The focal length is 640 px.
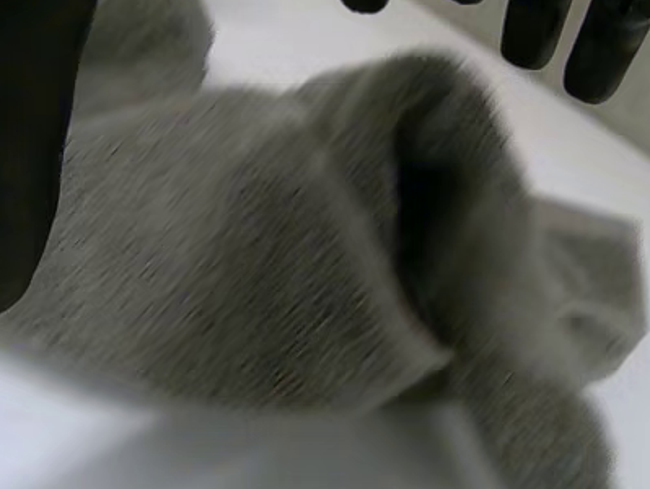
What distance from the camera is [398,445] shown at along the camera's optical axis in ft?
0.799

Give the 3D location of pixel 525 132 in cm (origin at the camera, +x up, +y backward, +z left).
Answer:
(9.8, -56.0, -17.7)

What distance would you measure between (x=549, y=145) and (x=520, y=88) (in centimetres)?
12.3

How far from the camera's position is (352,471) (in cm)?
23.0

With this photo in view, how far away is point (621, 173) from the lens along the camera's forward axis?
1.897 ft

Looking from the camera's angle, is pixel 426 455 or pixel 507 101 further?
pixel 507 101

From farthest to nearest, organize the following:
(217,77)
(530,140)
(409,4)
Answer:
(409,4), (530,140), (217,77)

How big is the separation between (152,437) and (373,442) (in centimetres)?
8.1

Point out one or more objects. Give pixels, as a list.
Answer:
- towel (311, 240)

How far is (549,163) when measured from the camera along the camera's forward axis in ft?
1.728

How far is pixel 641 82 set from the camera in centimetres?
63.5

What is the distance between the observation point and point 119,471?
0.203m

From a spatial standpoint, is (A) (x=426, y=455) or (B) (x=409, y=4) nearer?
(A) (x=426, y=455)

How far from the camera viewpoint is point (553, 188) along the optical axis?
1.603 ft

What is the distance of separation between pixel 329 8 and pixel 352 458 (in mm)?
488

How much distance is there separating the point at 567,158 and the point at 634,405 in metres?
0.284

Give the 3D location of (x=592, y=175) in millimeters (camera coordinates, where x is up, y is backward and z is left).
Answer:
(60, -546, -230)

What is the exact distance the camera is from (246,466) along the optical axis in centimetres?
21.8
